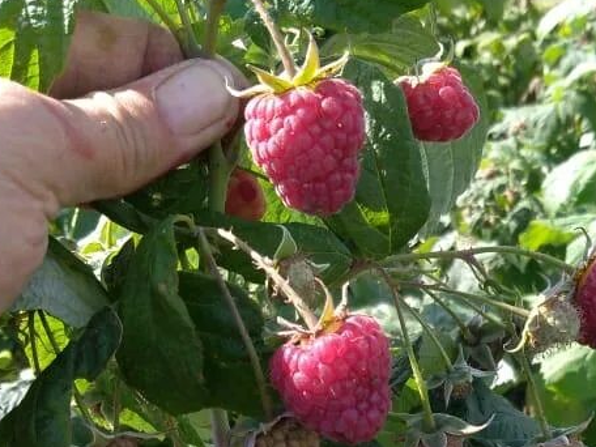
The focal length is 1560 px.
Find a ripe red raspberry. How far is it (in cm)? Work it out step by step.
Pixel: (309, 144)
Edge pixels: (299, 88), (323, 213)
Size in the image = sqrt((323 - 299)^2 + (213 - 88)^2) = 127 px
Real size: about 2.3 cm
Distance from the camera = focal length * real size / size in the image = 1560 * 2.3 / 127 = 28.3 cm
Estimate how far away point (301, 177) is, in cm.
27.7
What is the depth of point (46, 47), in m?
0.292
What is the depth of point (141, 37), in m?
0.345
